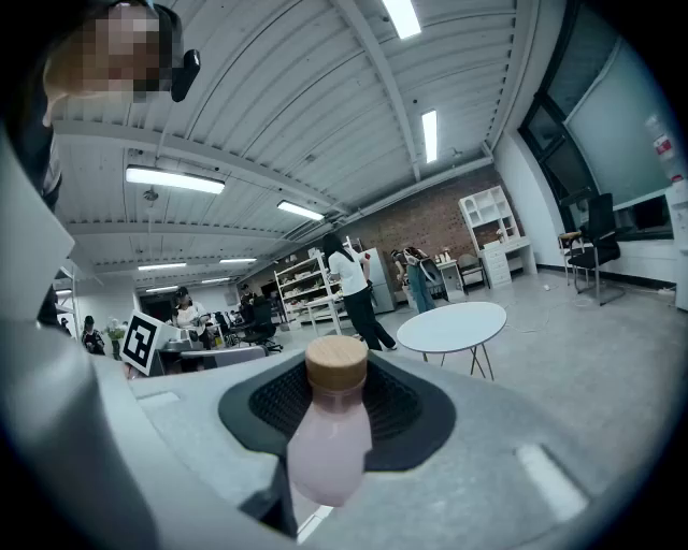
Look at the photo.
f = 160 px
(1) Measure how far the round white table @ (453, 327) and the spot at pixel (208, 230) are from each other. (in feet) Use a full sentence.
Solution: The spot at pixel (208, 230) lies at a distance from the round white table @ (453, 327) of about 14.0ft.
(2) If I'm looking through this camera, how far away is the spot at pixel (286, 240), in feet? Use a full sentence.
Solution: The distance from the camera to the spot at pixel (286, 240) is 15.4ft.
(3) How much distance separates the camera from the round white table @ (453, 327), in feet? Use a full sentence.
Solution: The round white table @ (453, 327) lies at roughly 2.1ft from the camera.
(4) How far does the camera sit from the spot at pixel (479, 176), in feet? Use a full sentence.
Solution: The camera's distance to the spot at pixel (479, 176) comes out to 9.2ft.
